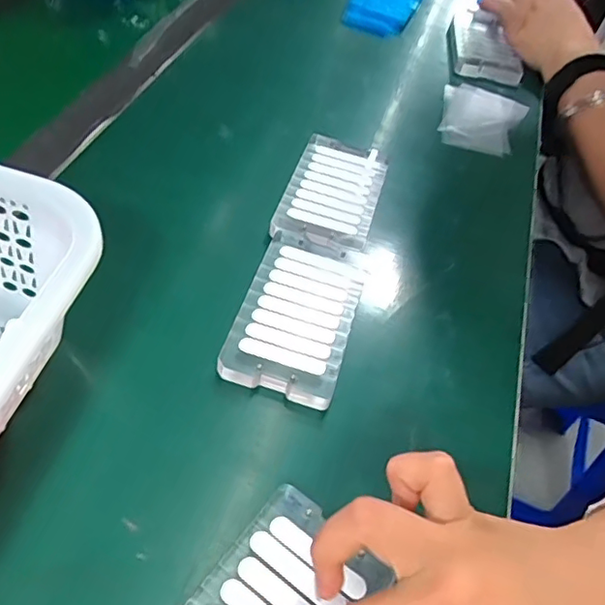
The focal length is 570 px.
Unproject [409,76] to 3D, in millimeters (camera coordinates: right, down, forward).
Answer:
(103, -218, 567)

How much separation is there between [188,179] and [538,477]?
0.945m

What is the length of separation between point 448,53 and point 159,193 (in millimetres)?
353

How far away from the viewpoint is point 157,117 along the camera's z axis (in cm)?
47.8

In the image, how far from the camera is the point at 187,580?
250 millimetres

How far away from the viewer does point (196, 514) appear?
0.272 m

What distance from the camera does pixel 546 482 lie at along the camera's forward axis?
1084 mm

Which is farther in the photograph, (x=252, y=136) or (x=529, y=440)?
(x=529, y=440)

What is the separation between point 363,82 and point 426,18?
170mm

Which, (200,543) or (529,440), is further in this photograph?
(529,440)

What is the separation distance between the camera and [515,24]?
612 mm

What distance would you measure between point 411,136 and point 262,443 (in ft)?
1.084

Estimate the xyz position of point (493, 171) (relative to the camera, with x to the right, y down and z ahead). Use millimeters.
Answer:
(163, -112, 502)

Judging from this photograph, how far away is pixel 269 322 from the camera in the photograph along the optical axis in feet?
1.122

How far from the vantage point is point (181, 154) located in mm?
463

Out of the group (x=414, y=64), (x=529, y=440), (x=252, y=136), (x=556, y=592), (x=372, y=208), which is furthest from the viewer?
(x=529, y=440)

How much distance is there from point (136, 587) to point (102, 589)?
1.5 centimetres

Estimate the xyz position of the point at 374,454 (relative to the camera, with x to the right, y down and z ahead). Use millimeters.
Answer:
(38, 82, 302)

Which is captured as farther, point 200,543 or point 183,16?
point 183,16

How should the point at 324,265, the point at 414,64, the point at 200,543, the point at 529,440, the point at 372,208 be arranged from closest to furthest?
the point at 200,543 < the point at 324,265 < the point at 372,208 < the point at 414,64 < the point at 529,440

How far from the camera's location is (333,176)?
1.449 feet

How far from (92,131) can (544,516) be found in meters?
0.856

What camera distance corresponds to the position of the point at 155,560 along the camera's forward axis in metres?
0.255
